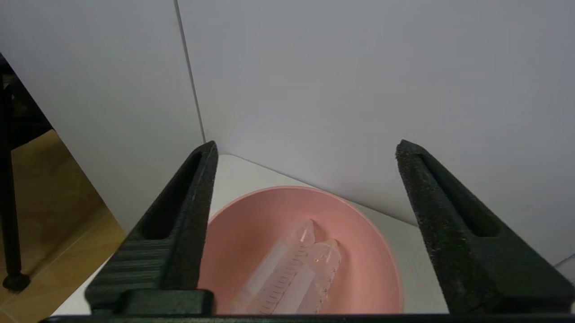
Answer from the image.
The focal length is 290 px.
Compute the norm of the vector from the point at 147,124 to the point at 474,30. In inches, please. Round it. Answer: 16 inches.
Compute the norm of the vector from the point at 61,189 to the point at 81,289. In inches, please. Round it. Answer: 52 inches.
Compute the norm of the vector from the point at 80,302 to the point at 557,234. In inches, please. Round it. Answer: 17 inches.
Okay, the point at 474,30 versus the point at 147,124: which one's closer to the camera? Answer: The point at 474,30.
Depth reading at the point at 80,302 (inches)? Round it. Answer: 10 inches.
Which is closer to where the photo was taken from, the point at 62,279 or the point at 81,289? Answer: The point at 81,289.
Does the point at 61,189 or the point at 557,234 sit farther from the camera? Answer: The point at 61,189.
